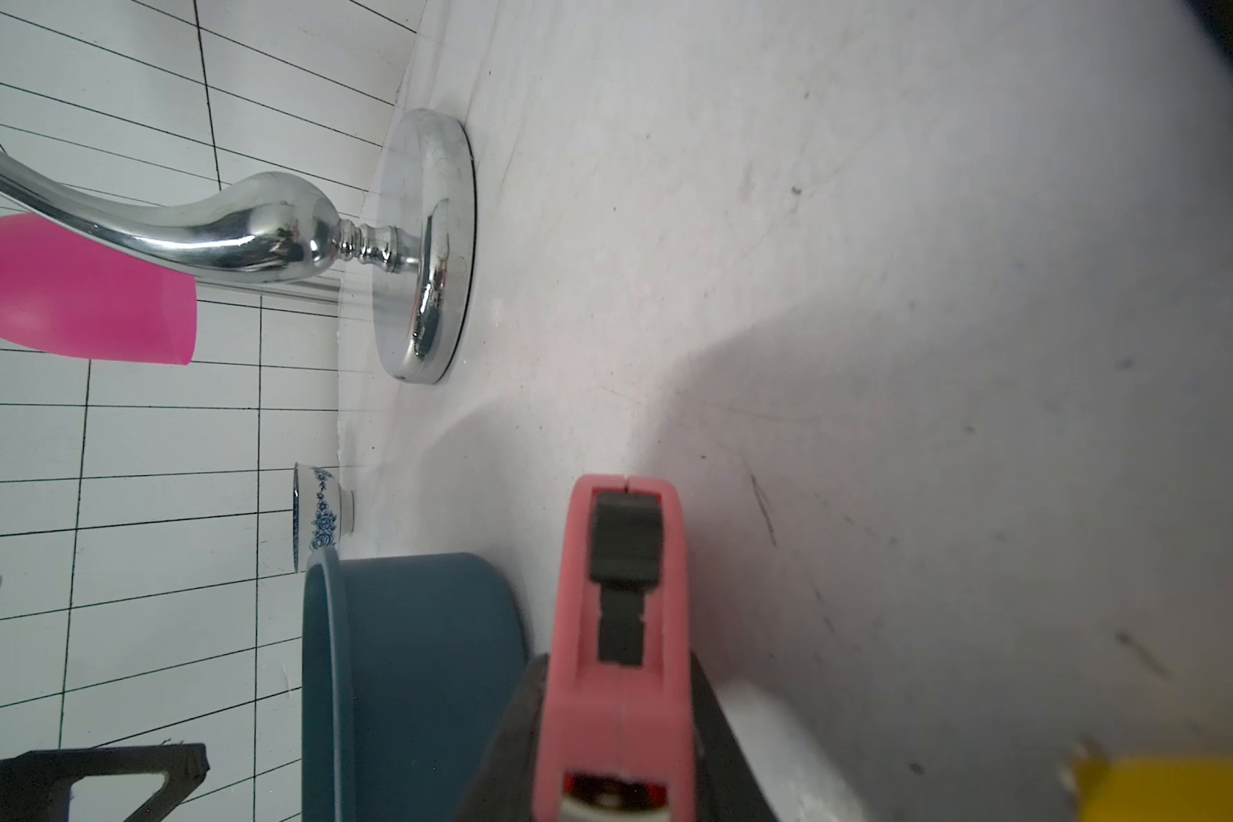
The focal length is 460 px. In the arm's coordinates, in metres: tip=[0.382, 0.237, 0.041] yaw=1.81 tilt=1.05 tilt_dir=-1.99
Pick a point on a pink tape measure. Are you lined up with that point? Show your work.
Pink tape measure: at (613, 752)
Where the gripper would land if lowered straight down: (699, 649)
Gap right in the image ≈ 0.026 m (measured parallel to the ground, though from here the point appears left of the landing spot)
Gap up in the image ≈ 0.005 m (measured parallel to the ground, though from here the point appears below the landing spot)
Image right, in the arm's axes = (cos(yaw), sin(yaw)) = (cos(1.81), sin(1.81)) = (-0.237, 0.972)
Image up, in the arm's axes = (-sin(yaw), cos(yaw)) = (-0.972, -0.237)
Move = gap right * image right + gap up * image up = 0.026 * (-0.237, 0.972) + 0.005 * (-0.972, -0.237) = (-0.011, 0.024) m
New position = tip + move = (0.382, 0.237) + (-0.011, 0.024) = (0.371, 0.261) m
Length of the move = sqrt((-0.011)^2 + 0.024^2) = 0.026 m
Lined up (within 0.02 m)? 0.026 >= 0.02, so no
